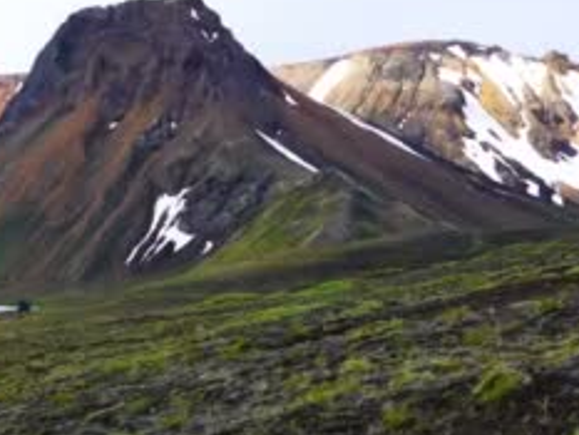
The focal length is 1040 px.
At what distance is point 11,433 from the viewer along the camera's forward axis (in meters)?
35.1

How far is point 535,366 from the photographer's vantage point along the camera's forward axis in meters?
25.1

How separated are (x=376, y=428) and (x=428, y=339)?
1509cm

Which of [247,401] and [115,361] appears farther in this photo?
[115,361]

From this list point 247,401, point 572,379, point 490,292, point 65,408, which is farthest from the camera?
point 490,292

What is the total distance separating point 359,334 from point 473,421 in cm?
2222

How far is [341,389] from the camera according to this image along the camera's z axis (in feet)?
94.0

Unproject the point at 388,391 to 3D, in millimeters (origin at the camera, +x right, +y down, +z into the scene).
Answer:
(2539, 4412, 26283)

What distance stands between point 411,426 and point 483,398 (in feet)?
5.91

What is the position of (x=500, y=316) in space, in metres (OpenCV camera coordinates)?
(8.35, 3.93, 40.51)

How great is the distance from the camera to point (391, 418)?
75.7ft

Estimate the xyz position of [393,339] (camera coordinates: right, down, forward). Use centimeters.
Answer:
(403, 468, 3971)

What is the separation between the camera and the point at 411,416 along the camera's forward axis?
23042 millimetres

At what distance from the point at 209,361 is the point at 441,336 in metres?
11.8

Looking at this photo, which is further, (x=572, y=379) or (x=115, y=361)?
(x=115, y=361)

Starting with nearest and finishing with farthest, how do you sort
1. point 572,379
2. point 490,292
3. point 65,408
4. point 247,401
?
point 572,379, point 247,401, point 65,408, point 490,292

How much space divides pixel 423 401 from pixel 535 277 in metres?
36.3

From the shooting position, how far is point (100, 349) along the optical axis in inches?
2804

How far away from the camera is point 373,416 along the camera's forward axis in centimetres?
2409

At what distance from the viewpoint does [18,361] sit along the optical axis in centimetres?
7107

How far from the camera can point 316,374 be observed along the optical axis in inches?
1320

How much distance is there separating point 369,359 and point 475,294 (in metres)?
22.5

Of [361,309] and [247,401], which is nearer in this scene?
[247,401]
